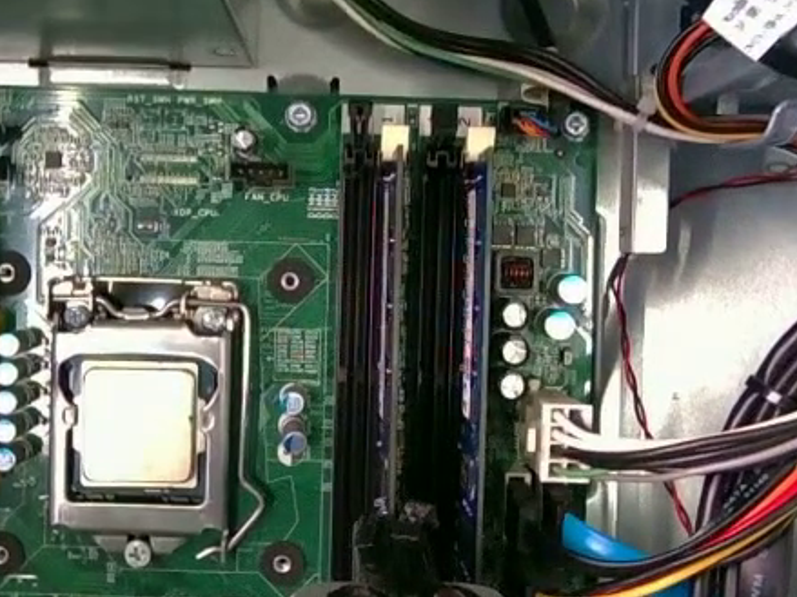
Teleop here, how wide is the processor socket at <138, 425> so I can set the jaws? -> 0.030 m
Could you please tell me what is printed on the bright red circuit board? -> The circuit board is actually green rather than red, and its printed labels include "FAN_CPU".
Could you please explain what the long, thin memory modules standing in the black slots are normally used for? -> They are normally used to hold data temporarily while the computer is running.
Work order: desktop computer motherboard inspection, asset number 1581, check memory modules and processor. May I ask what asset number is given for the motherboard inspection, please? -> The asset number given is 1581.
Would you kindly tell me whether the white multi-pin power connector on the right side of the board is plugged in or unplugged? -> The white power connector is plugged in to the board.
